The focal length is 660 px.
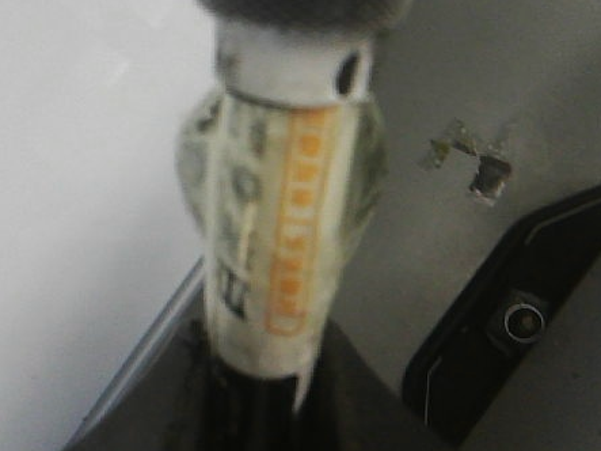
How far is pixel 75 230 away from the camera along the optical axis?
1.188 feet

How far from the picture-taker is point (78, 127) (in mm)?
335

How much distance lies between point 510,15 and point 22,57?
1.00 m

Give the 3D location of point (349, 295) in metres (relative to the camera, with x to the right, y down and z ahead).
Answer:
(0.080, 0.116, 1.109)

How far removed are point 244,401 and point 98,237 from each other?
0.964ft

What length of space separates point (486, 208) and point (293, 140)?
106.7 cm

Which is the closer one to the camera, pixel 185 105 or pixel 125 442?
pixel 125 442

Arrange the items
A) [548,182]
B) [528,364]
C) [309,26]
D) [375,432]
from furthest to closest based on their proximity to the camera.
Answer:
[548,182] > [528,364] > [375,432] > [309,26]

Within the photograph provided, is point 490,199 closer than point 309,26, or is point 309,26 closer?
point 309,26

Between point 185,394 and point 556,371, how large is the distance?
783mm

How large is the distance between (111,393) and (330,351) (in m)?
0.37

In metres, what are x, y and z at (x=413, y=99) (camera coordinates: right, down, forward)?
(0.189, -0.211, 1.132)

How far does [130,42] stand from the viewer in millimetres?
334

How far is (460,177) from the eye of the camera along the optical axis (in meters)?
1.11

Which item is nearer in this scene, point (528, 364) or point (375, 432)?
point (375, 432)

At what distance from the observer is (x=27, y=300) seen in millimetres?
361

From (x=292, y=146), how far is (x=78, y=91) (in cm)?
27.9

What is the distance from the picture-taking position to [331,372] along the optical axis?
0.10 metres

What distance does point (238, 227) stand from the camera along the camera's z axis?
84 millimetres

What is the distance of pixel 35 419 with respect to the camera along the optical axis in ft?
1.32

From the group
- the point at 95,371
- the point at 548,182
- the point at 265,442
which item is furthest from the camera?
the point at 548,182

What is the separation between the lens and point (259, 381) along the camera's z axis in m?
0.10

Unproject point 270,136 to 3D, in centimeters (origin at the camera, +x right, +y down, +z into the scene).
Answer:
(-0.3, -1.0, 7.5)
